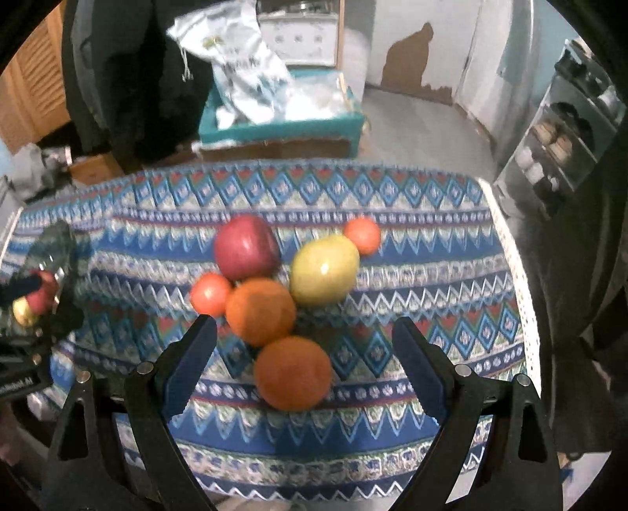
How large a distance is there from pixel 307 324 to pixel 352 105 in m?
0.419

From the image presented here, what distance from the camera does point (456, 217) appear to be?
0.966 feet

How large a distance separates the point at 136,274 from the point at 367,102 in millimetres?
1415

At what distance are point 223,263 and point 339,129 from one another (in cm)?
38.5

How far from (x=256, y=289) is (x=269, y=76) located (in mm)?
529

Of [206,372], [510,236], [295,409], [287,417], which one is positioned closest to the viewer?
[295,409]

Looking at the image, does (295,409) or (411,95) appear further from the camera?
(411,95)

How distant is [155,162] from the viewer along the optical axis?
0.716 m

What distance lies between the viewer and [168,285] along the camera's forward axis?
0.255m

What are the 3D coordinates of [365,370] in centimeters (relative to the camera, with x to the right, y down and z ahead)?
(6.3, 11.7, 22.0)

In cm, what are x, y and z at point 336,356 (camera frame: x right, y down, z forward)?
(3.3, 10.3, 22.8)

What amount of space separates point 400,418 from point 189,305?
255 millimetres

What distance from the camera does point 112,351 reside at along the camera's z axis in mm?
199

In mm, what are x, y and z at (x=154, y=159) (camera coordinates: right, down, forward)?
(-550, -349, 725)

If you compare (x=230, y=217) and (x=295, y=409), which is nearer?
(x=295, y=409)

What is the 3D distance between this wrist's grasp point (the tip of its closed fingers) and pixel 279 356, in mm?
71

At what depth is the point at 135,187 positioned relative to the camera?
0.978 feet

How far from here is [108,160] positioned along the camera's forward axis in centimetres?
63.7

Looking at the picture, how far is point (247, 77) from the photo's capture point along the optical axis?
41.0 centimetres

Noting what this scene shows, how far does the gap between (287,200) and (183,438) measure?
12.04 inches

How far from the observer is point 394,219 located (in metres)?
0.302

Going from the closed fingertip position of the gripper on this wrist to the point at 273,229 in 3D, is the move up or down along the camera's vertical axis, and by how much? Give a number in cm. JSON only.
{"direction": "up", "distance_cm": 6.7}

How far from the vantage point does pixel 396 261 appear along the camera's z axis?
27.8 centimetres

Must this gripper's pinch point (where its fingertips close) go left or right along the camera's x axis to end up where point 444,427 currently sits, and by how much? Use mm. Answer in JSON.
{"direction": "right", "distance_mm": 37}

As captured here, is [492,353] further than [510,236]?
No

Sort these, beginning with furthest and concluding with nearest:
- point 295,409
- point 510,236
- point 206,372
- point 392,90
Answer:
1. point 392,90
2. point 510,236
3. point 206,372
4. point 295,409

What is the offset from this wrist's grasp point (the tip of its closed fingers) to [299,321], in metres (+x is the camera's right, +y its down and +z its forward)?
(-0.006, 0.034, 0.119)
